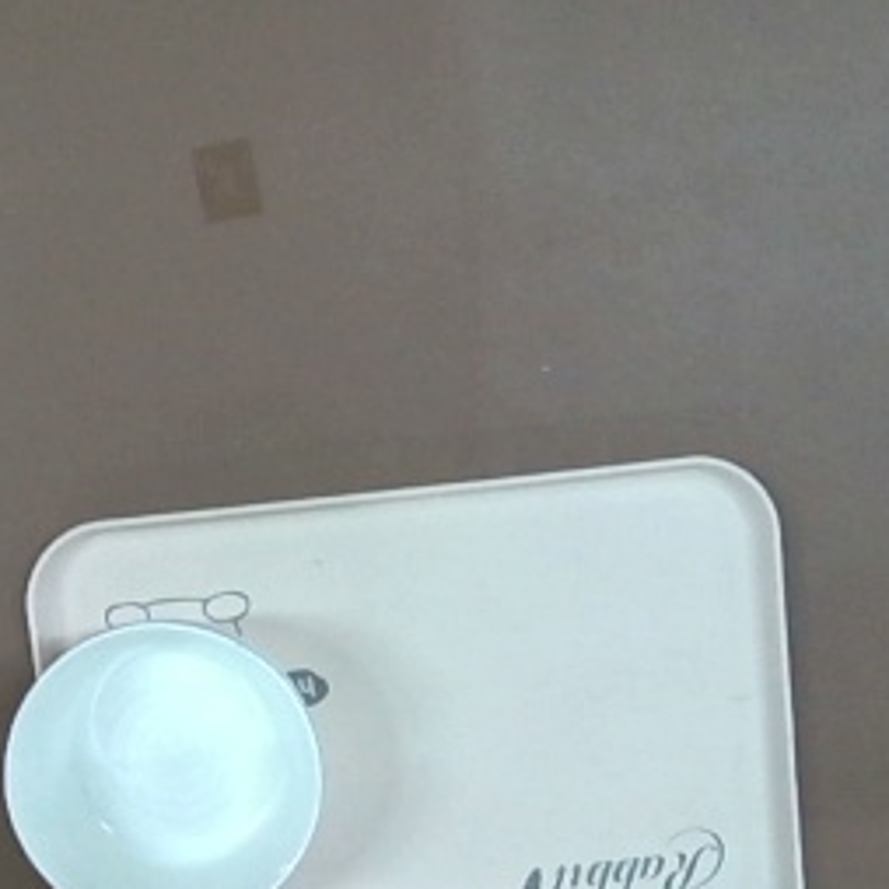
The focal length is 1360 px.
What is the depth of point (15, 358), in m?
0.548
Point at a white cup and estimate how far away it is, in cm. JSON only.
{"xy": [159, 775], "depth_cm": 55.3}
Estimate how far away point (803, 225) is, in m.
0.540
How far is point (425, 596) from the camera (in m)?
0.558
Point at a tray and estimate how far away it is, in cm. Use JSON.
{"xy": [533, 666], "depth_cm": 56.1}
